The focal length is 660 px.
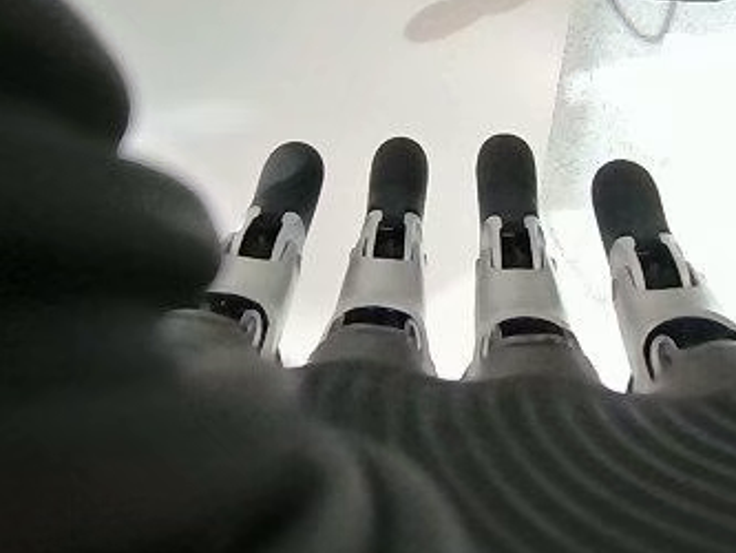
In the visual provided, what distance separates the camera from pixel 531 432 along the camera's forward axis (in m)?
0.064

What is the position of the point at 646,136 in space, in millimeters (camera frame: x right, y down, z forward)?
(238, -120, 543)

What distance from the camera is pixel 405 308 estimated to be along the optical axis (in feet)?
0.309

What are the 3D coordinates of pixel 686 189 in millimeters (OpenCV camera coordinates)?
(269, -74, 544)

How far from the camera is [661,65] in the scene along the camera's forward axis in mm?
518

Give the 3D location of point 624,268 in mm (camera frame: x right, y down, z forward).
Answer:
(39, -1, 100)

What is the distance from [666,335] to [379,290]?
1.53 inches

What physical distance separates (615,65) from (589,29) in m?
0.038

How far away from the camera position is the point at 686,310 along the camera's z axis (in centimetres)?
8.8

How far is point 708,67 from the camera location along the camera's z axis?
503mm

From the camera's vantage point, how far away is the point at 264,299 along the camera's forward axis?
0.093 m

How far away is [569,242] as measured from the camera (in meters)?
0.605

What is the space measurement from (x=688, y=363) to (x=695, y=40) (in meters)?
0.517

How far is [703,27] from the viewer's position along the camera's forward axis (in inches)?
19.45

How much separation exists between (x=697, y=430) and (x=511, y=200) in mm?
60

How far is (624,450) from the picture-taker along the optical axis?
0.063 metres
